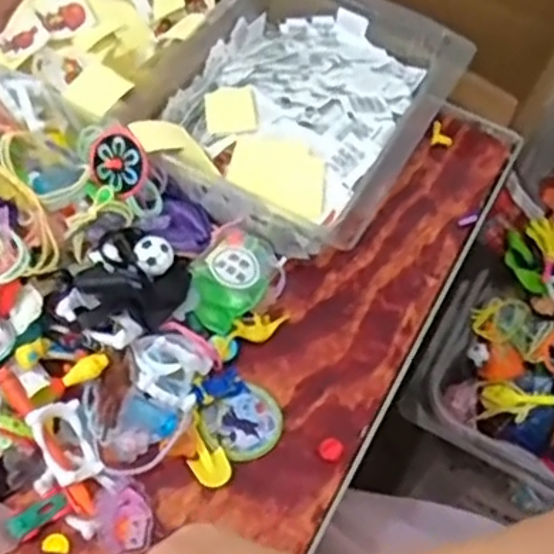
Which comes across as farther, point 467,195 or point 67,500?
point 467,195

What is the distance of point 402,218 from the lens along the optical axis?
544 mm

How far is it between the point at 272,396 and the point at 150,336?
0.077 m

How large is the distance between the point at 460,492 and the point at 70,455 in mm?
570

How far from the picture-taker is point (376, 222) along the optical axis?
54.6cm

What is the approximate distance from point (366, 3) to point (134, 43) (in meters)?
0.167

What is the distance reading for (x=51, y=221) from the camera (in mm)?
449

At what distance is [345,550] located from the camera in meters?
0.478

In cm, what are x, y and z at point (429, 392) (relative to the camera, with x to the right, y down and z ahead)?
(12.8, 9.8, 68.5)

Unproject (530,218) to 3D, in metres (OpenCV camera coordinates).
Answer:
(0.247, -0.057, 0.801)

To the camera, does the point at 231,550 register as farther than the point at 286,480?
No

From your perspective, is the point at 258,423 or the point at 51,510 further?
the point at 258,423

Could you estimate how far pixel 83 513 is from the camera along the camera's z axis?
15.80 inches

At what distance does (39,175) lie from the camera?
44.8 cm

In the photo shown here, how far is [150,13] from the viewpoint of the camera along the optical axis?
0.585m

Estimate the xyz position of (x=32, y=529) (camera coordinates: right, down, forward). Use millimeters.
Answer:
(-122, 126, 393)

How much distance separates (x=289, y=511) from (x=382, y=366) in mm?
106

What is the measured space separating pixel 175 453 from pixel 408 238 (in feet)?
0.704

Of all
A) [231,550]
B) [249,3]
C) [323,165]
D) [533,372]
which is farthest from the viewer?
[533,372]

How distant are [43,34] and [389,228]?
0.274 meters

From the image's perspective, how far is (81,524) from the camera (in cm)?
40.0

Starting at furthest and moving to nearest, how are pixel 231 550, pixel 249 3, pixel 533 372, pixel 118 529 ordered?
1. pixel 533 372
2. pixel 249 3
3. pixel 118 529
4. pixel 231 550

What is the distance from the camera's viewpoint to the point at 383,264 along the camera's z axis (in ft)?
1.704
